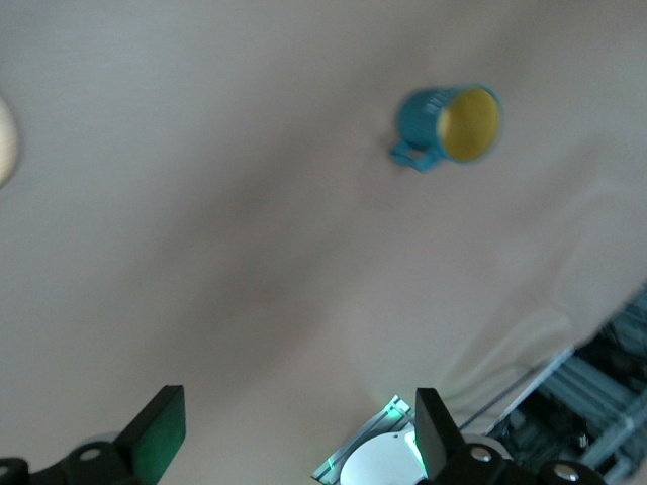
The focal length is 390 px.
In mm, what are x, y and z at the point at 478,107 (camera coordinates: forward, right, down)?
(427, 167, -153)

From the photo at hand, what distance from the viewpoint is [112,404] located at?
1.592 feet

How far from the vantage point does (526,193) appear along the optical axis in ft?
1.955

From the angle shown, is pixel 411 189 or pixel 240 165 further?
pixel 411 189

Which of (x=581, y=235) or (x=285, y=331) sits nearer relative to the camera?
(x=285, y=331)

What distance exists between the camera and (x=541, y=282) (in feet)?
2.216

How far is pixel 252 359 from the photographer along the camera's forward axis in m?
0.531

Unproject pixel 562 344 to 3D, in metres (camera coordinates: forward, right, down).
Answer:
(0.757, 0.460, 0.190)

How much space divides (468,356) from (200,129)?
0.558 meters

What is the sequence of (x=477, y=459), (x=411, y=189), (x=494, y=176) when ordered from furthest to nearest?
(x=494, y=176), (x=411, y=189), (x=477, y=459)

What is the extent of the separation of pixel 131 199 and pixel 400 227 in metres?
0.335

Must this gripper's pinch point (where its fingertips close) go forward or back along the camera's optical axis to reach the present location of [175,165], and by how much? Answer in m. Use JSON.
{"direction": "forward", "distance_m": 0.253}

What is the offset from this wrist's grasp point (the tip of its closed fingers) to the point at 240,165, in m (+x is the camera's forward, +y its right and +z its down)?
(0.276, -0.087, -0.154)

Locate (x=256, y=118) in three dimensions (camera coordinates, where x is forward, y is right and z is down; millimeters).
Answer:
(428, -77, -140)

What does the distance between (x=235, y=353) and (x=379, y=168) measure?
30.7cm

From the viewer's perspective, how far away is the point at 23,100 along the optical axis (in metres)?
0.356

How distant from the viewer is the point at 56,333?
0.434m

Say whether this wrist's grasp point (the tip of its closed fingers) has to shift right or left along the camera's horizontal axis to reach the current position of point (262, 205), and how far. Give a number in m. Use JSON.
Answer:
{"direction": "left", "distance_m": 0.066}

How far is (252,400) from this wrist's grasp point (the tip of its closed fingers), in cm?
43.2

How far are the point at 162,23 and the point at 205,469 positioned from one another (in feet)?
1.888

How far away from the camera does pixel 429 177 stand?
0.529 m

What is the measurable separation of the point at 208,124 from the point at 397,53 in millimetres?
234

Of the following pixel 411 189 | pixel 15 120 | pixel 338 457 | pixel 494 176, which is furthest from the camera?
pixel 338 457

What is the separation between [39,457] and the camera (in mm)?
476

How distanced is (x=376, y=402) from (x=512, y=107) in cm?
49.1

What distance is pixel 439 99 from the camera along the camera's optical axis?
42.3 cm
